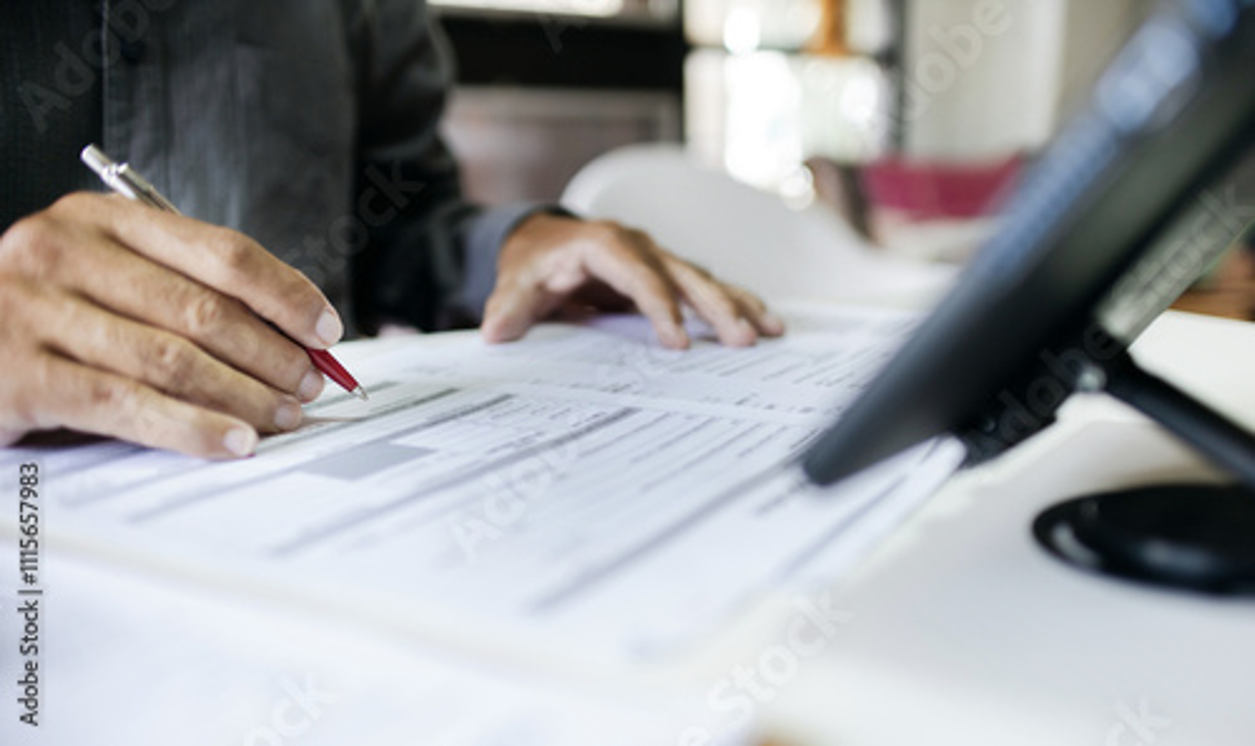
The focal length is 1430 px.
What's the camera depth reading for point column 134, row 219 in centimetres? Round it. 49 cm.
What depth would a depth sensor at the camera report for the pen on document near column 154, row 197 in centimetres? Round it. 50 cm.
Between the pen on document near column 154, row 197 and point column 134, row 219, what's the distance in centimetres? Round it. 2 cm.
What's the depth of point column 1030, row 242 in this frame in centimetres? Round it. 36 cm.
Does point column 832, row 463 lie beyond 88 cm of the camera? (yes/no) No.
How far does the camera sit from point column 430, row 639 in centimetres? Round it. 37 cm.
Could you work out the distance between point column 1030, row 242 and point column 430, row 639 in centimetres? Round it. 18 cm.
